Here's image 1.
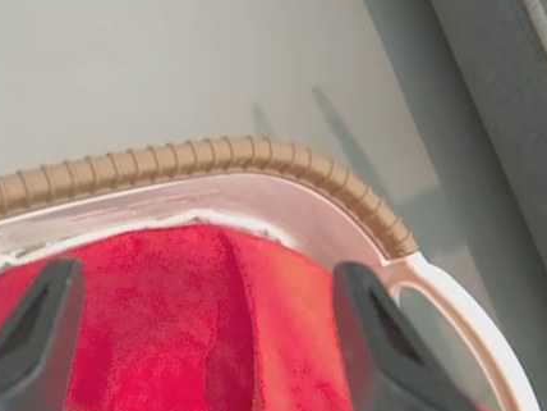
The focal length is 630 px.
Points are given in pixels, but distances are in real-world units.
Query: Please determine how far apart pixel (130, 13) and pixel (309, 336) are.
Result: Around 25.2 cm
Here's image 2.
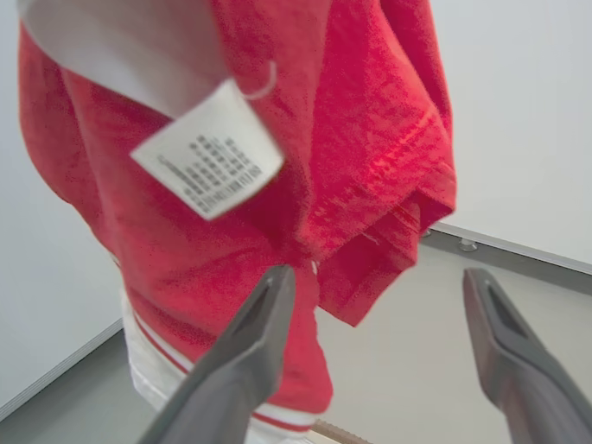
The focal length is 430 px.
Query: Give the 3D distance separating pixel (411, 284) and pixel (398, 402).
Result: Around 24.2 cm
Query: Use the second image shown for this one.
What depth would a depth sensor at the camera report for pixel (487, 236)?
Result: Around 71.6 cm
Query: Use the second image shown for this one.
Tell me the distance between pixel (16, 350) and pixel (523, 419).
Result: Around 65.3 cm
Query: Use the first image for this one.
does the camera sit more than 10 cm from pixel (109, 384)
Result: Yes
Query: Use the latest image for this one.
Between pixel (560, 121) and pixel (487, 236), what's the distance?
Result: Around 23.5 cm
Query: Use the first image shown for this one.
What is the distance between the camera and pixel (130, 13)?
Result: Around 36.7 cm
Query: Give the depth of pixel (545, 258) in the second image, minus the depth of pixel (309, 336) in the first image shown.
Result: 47.5 cm
